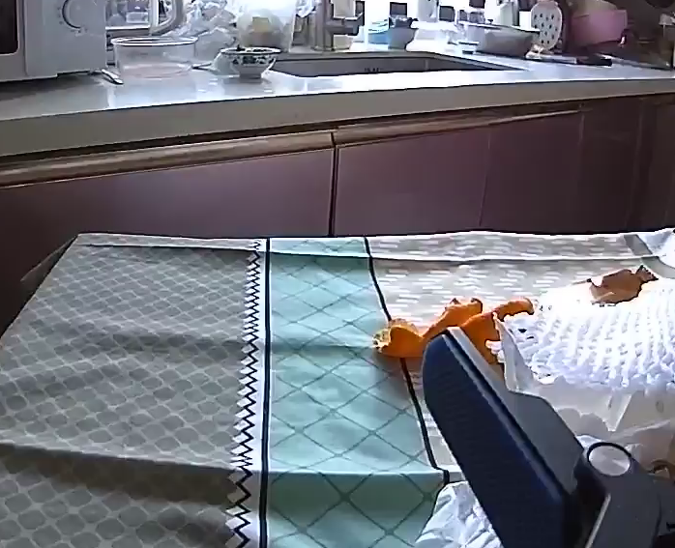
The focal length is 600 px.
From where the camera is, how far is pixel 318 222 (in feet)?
2.849

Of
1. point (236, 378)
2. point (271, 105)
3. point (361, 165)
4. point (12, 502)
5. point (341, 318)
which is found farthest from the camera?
point (361, 165)

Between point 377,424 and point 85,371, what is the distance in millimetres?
173

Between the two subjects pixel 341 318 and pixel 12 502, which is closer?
pixel 12 502

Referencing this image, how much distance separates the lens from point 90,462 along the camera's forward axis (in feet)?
0.858

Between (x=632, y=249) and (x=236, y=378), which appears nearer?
(x=236, y=378)

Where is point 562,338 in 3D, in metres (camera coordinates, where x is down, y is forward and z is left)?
(0.037, 0.297, -0.119)

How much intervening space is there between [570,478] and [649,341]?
22.8cm

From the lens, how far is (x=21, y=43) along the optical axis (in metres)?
0.685

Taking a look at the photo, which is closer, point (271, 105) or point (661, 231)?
point (661, 231)

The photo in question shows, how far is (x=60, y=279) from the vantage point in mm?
425

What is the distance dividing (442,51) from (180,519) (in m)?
1.486

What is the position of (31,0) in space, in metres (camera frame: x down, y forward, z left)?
(-0.367, 0.662, 0.403)

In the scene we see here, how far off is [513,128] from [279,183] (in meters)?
0.520

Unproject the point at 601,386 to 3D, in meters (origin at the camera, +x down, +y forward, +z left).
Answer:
(0.056, 0.260, -0.127)

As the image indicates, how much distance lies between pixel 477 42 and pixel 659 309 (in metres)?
1.466

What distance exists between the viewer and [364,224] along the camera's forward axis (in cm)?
92.6

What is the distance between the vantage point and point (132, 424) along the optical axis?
11.79 inches

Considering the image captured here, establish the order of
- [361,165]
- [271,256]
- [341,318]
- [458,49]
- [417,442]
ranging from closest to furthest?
1. [417,442]
2. [341,318]
3. [271,256]
4. [361,165]
5. [458,49]

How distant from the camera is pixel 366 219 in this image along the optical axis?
36.42 inches

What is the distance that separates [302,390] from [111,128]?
445 millimetres

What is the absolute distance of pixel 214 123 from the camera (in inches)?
28.06

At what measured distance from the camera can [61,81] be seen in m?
0.774
